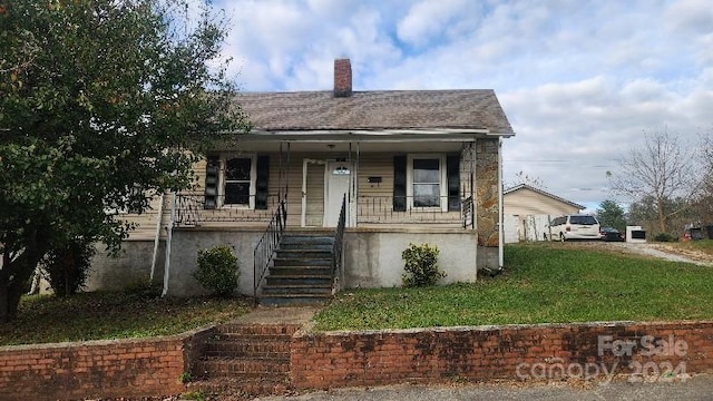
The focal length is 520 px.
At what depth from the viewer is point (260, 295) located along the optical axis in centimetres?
1081

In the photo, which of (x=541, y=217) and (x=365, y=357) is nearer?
(x=365, y=357)

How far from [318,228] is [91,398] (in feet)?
22.4

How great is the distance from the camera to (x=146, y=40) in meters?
9.00

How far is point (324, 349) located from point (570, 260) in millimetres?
9886

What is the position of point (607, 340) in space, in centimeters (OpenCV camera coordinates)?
(313, 174, 652)

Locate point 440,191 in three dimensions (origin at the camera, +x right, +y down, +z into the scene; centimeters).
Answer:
(232, -26, 1442)

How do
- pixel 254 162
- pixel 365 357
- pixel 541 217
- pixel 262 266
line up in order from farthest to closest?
1. pixel 541 217
2. pixel 254 162
3. pixel 262 266
4. pixel 365 357

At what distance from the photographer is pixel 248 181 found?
587 inches

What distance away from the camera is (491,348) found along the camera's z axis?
21.3ft

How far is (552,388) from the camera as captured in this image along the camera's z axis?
6148mm

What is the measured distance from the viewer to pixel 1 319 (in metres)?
9.66

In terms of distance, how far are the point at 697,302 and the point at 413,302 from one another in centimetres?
466

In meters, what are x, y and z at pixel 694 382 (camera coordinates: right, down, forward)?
(3.99, 2.15, 6.18)

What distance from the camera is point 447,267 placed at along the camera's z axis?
40.5 feet

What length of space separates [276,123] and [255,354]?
7.66 meters

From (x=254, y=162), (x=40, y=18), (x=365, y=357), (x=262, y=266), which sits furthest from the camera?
(x=254, y=162)

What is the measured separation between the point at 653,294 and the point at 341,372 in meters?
6.34

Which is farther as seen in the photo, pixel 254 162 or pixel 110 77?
pixel 254 162

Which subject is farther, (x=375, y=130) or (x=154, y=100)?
(x=375, y=130)

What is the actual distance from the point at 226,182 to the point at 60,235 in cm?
690

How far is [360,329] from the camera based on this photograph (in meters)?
7.00

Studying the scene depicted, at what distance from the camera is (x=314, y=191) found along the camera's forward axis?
1491 centimetres
